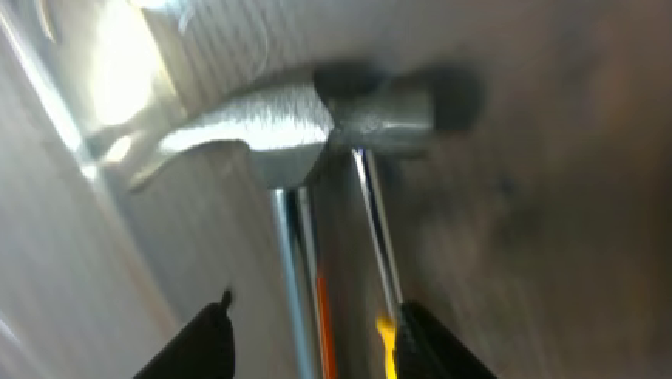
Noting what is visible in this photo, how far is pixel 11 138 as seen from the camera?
13.3 cm

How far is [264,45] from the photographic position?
0.370 ft

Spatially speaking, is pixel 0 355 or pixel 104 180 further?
pixel 0 355

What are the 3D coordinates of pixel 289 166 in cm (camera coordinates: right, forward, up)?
(-1.1, 11.6, 0.5)

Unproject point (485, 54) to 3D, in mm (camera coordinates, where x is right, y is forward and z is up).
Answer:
(32, 107, 29)

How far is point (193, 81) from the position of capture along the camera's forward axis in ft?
0.389

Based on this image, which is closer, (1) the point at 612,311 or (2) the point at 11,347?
(1) the point at 612,311

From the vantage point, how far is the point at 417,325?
0.084 m

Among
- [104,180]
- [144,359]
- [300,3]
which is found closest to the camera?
[300,3]

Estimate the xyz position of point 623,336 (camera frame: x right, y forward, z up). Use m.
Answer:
(0.071, 0.130, -0.036)

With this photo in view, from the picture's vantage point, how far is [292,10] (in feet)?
0.356

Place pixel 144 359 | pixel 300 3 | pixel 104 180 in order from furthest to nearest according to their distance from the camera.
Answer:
1. pixel 144 359
2. pixel 104 180
3. pixel 300 3

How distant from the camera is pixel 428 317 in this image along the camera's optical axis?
0.087m

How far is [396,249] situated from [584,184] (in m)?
0.046

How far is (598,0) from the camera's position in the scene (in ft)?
0.327

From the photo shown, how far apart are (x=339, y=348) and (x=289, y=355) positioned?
0.64 inches

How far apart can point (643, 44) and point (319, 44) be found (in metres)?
0.066

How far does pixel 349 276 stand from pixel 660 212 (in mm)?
73

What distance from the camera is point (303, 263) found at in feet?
0.425

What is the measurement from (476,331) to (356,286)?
1.33 inches

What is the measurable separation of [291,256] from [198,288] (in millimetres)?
34

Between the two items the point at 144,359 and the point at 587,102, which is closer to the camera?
the point at 587,102

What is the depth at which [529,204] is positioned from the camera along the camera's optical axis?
0.391 feet
